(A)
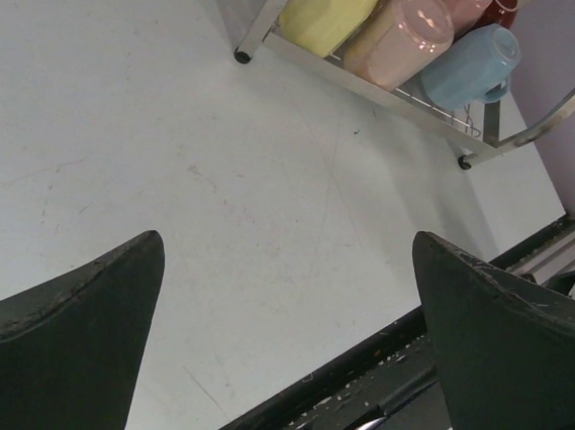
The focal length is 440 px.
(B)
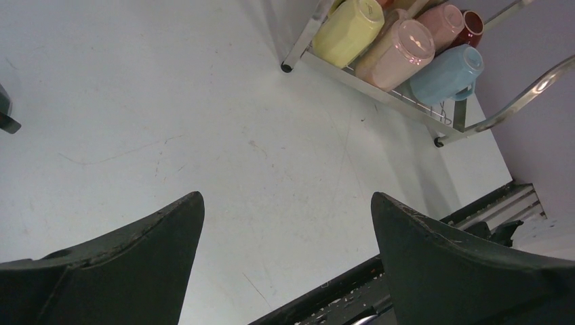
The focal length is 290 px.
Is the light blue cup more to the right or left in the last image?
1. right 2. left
1.
